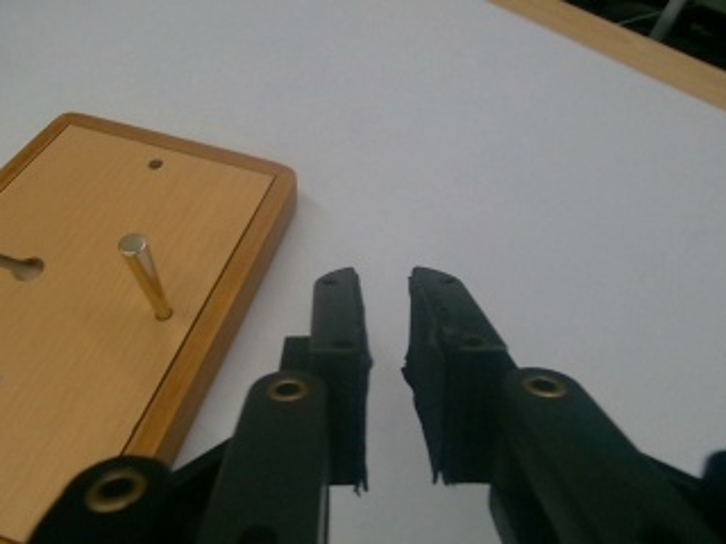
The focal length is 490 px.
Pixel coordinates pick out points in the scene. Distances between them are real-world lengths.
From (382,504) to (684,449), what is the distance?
111 mm

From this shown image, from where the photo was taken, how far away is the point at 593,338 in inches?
8.11

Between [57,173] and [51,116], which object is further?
[51,116]

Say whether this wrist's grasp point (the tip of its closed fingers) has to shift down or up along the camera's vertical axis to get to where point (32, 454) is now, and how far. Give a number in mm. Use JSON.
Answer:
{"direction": "down", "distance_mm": 53}

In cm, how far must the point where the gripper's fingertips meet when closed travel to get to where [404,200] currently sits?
14.0

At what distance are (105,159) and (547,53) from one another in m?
0.288

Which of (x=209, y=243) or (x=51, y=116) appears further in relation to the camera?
(x=51, y=116)

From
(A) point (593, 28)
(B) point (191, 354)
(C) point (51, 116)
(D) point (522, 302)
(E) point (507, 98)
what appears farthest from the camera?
(A) point (593, 28)

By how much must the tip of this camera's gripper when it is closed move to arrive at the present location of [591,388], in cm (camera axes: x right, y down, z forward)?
(8.3, 3.8, 7.9)

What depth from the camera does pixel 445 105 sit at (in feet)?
0.964

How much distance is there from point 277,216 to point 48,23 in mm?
230

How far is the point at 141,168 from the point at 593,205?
0.222 m

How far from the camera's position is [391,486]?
0.165 m

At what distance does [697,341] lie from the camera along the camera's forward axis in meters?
0.210

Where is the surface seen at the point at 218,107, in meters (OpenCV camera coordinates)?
(-0.081, -0.093, 0.274)

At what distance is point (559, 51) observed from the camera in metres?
0.342

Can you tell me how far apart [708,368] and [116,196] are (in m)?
0.259

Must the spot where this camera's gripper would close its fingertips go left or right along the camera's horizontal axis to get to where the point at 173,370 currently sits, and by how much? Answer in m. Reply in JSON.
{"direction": "left", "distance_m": 0.072}

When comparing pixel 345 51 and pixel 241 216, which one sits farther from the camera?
pixel 345 51

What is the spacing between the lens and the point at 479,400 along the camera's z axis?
7.5 cm

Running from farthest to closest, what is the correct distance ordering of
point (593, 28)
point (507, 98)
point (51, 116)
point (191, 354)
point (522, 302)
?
point (593, 28)
point (507, 98)
point (51, 116)
point (522, 302)
point (191, 354)

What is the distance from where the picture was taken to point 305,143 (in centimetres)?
26.2

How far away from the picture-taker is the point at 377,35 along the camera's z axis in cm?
33.4

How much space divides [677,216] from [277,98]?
22.2cm

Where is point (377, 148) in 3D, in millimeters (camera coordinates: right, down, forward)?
(8, -67, 266)

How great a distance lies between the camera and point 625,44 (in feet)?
1.165

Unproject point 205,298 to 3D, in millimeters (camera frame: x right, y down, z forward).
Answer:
(-62, 10, 193)
